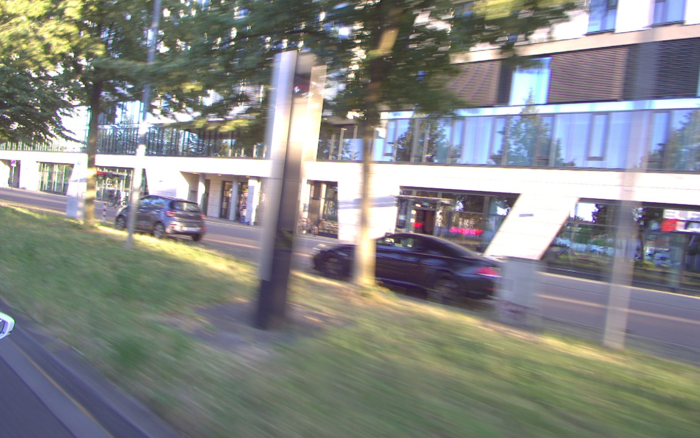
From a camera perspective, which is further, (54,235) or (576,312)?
(576,312)

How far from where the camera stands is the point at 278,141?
4.02 m

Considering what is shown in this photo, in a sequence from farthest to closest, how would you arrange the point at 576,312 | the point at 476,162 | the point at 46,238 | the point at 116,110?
1. the point at 476,162
2. the point at 116,110
3. the point at 576,312
4. the point at 46,238

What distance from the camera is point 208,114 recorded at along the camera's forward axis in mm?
7483

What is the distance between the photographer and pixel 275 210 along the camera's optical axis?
157 inches

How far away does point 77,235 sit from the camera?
30.3ft

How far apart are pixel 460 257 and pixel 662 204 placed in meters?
12.5

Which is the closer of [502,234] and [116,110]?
[116,110]

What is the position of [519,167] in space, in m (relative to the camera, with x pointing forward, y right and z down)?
(17.19, 8.03, -2.80)

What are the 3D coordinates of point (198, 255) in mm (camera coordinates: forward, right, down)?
(8599, -3646, 614)

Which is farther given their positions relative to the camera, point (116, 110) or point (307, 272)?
point (116, 110)

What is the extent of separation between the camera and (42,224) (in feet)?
34.7

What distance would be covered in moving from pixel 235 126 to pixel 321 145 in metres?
16.8

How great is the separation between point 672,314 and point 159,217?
619 inches

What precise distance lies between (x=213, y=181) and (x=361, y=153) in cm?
2796

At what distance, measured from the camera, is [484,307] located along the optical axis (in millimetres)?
7963

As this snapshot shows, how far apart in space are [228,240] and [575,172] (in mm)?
15372

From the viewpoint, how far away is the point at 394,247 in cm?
964

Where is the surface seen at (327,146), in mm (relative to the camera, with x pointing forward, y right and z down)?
(23212, -1551, -5095)

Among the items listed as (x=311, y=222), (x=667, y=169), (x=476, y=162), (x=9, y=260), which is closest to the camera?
(x=9, y=260)

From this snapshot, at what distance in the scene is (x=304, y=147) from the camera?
13.1 ft

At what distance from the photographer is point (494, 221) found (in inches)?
709

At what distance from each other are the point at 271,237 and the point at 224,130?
3.62 m
